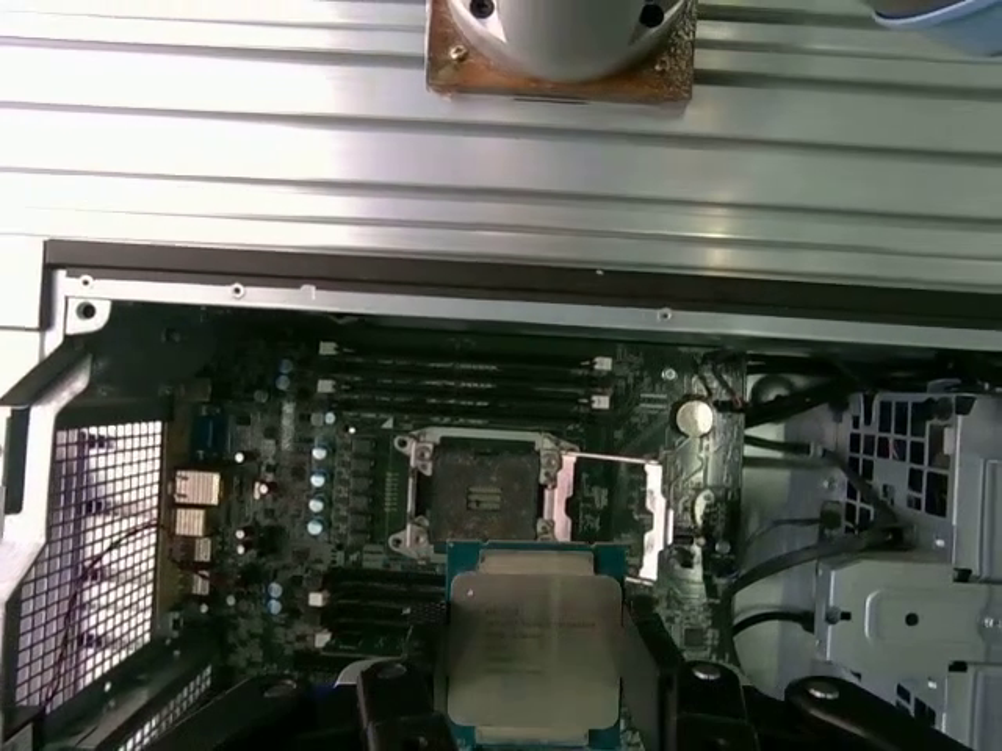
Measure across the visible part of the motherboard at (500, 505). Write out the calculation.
Physical span ≈ 30.3 cm
Opposite edges: (175, 492), (738, 515)
Apparent span = √((738 − 175)² + (515 − 492)²) = 563 px
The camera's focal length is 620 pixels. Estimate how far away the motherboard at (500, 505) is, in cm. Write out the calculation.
Distance from the camera = focal length × physical span ÷ apparent span = 620 × 30.3 ÷ 563 = 33.4 cm
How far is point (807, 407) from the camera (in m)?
0.357
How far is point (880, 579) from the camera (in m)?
0.263
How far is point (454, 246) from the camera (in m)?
0.372
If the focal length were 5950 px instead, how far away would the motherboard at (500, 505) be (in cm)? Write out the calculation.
Distance from the camera = focal length × physical span ÷ apparent span = 5950 × 30.3 ÷ 563 = 320.2 cm
